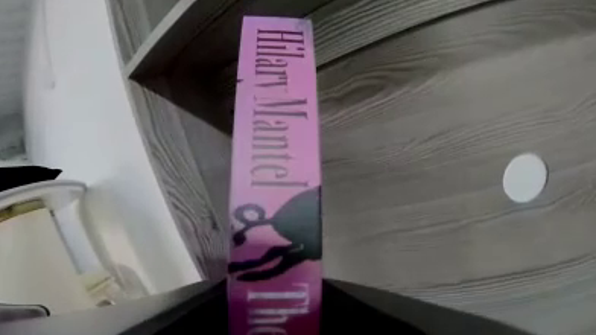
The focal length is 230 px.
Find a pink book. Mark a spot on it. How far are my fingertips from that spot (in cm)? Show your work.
Where the fingertips would meet: pixel (259, 276), depth ≈ 10.7 cm
Pink book: pixel (272, 236), depth ≈ 7.8 cm
Ahead = object depth - fingertip depth = 7.8 - 10.7 = -2.9 cm
Right of the fingertips ≈ 0.7 cm
Down from the fingertips ≈ -2.9 cm
Straight-line distance = sqrt(ahead^2 + right^2 + down^2) = sqrt((-2.9)^2 + 0.7^2 + (-2.9)^2) = 4.2 cm
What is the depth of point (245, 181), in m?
0.08
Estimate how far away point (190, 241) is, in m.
0.22
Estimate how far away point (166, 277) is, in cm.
61.3
